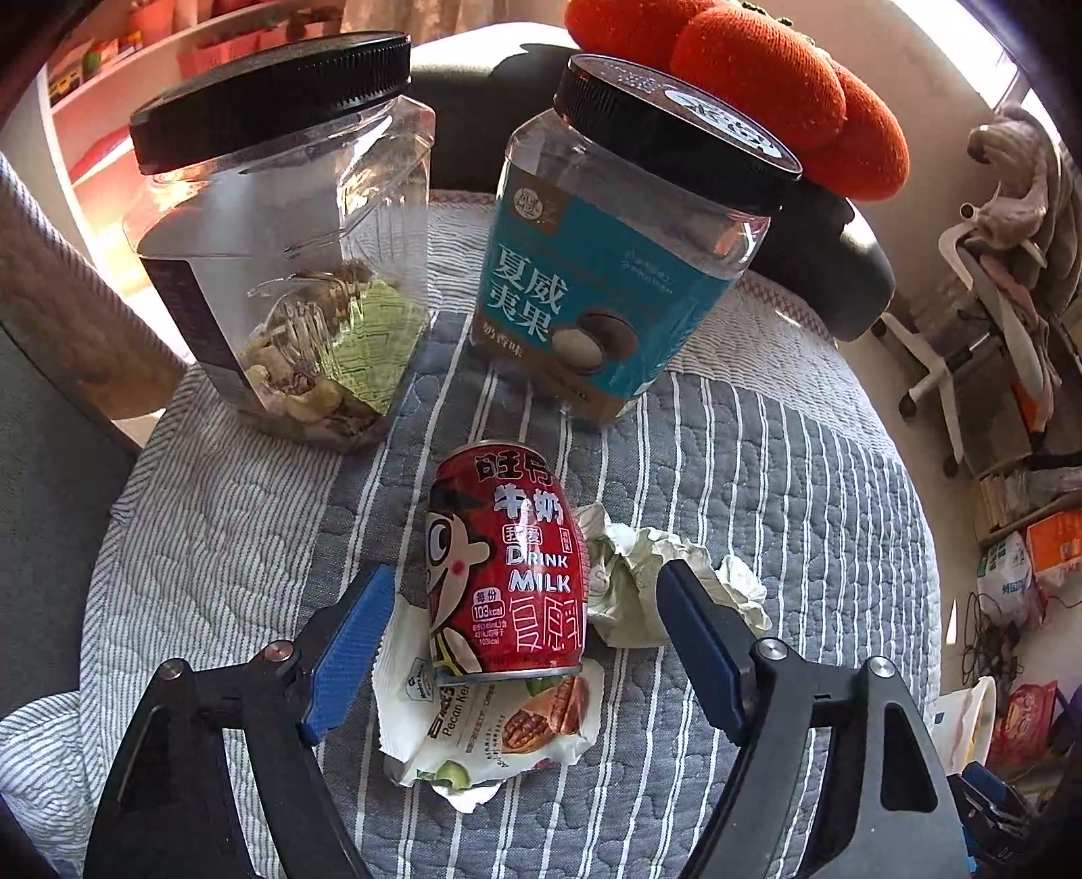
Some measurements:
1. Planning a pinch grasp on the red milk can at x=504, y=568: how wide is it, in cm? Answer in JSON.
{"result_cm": 5.4}
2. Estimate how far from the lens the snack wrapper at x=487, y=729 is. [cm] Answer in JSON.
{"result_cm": 13.5}
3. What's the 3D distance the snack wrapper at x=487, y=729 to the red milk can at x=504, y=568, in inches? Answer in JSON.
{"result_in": 2.9}
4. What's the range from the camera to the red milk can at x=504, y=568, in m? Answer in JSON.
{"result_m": 0.123}
